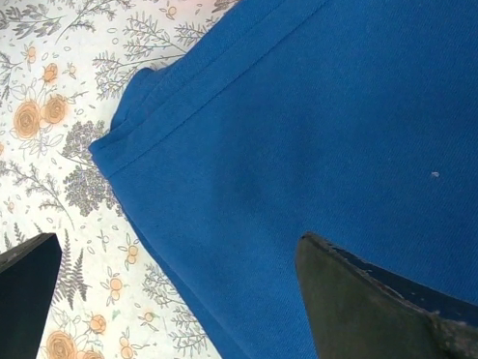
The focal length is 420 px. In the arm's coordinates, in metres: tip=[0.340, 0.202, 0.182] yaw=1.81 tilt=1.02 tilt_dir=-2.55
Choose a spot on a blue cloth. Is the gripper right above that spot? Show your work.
Blue cloth: pixel (362, 117)
Spot straight below the gripper: (285, 226)
Offset right in the picture ≈ 0.049 m
Offset up in the picture ≈ 0.066 m
Picture right, in the arm's axes = (cos(yaw), sin(yaw)) = (cos(1.81), sin(1.81)) = (-0.237, 0.972)
Picture up, in the arm's axes = (-sin(yaw), cos(yaw)) = (-0.972, -0.237)
Move = offset right * picture right + offset up * picture up = 0.049 * (-0.237, 0.972) + 0.066 * (-0.972, -0.237) = (-0.076, 0.032) m
Target = tip + move = (0.340, 0.202) + (-0.076, 0.032) = (0.264, 0.234) m
Length of the move = sqrt((-0.076)^2 + 0.032^2) = 0.082 m
Lined up (within 0.02 m)? 0.082 >= 0.02, so no
